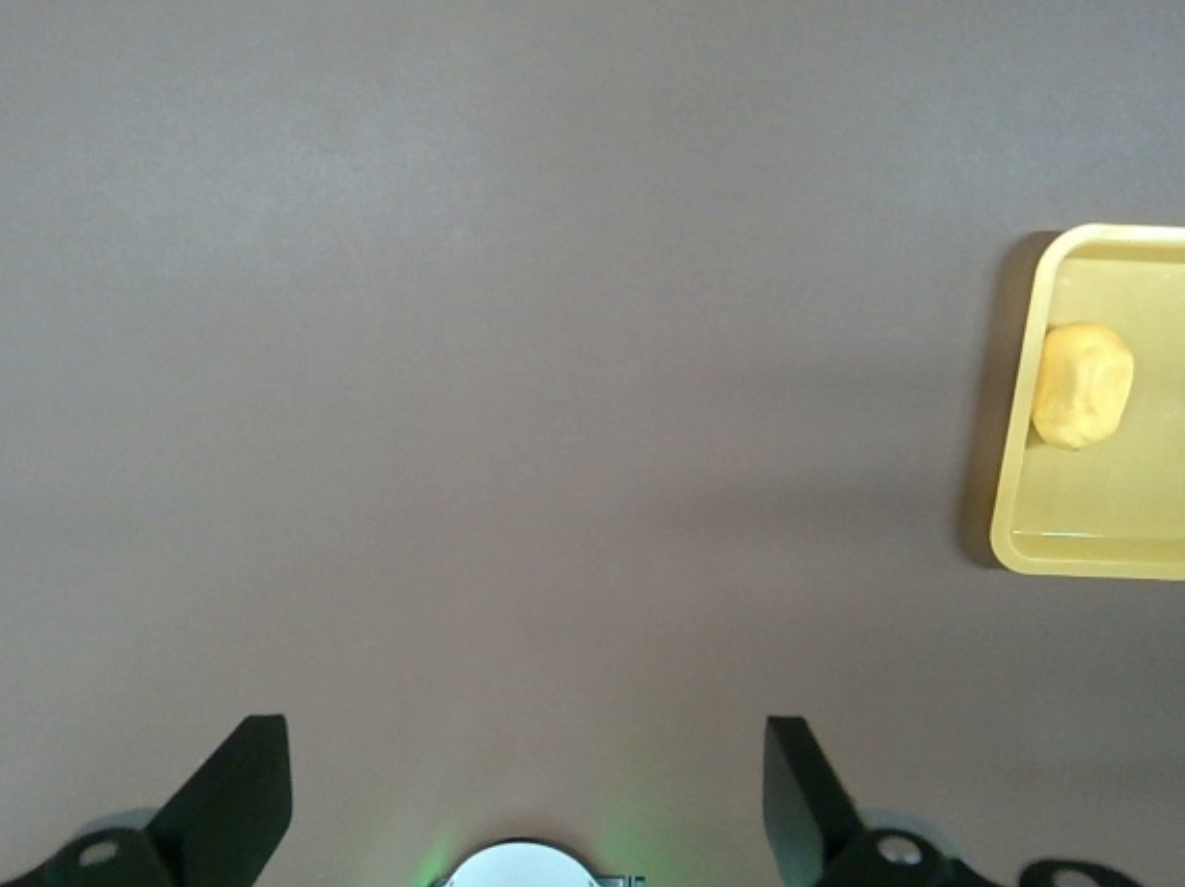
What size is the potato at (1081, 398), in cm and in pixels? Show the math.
Physical size ≈ 9.1 cm
Edges: (1074, 448), (1093, 322)
Apparent size = √((1093 - 1074)² + (448 - 322)²) = 127 px
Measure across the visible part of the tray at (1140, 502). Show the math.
Physical size ≈ 26.6 cm
Edges: (1115, 225), (1115, 575)
Apparent size = 575 - 225 = 350 px
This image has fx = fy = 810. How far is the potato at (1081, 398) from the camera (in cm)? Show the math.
Depth = focal length · physical size / apparent size = 810 · 9.1 / 127 = 58.0 cm
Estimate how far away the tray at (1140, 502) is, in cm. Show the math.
Depth = focal length · physical size / apparent size = 810 · 26.6 / 350 = 61.6 cm
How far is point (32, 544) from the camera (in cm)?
66.6
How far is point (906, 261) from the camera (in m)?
0.592
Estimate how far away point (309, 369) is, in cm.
62.3
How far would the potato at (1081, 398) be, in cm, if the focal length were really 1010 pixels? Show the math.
Depth = focal length · physical size / apparent size = 1010 · 9.1 / 127 = 72.4 cm
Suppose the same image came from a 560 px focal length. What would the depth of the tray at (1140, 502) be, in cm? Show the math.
Depth = focal length · physical size / apparent size = 560 · 26.6 / 350 = 42.6 cm
